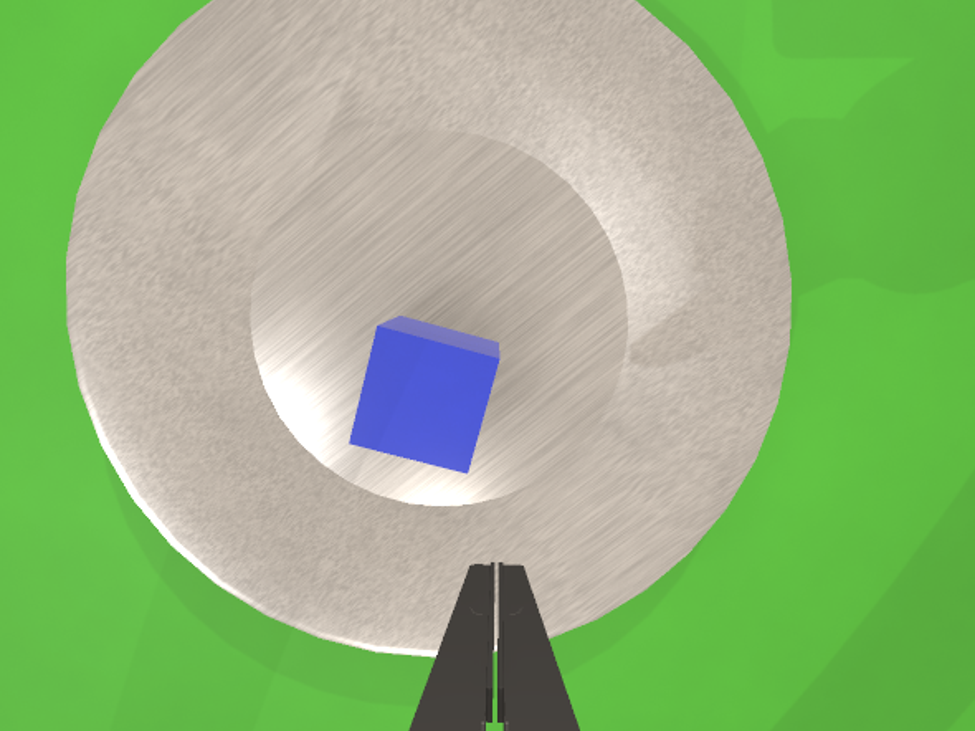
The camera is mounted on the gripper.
Is the plate seen at (453,212) on the gripper's right or left side?
left
Lateral offset, tool tip to the cube seen at (425,392)? Use centimetres. No need to be exact.
2 left
Which way should the end effector shift to line up with pixel (873,146), left or right?
right
Within 5 cm, is the end effector aimed at pixel (270,162)?
No.
You're trying to reach pixel (575,103). Move left or right?
right
How much reach is still needed along the approach axis to get level with the plate seen at (453,212)? Use centimetres. No need to be exact.
9
The cube seen at (425,392): still ahead of the fingertips after they advance 2 cm in the direction they face?
Yes.
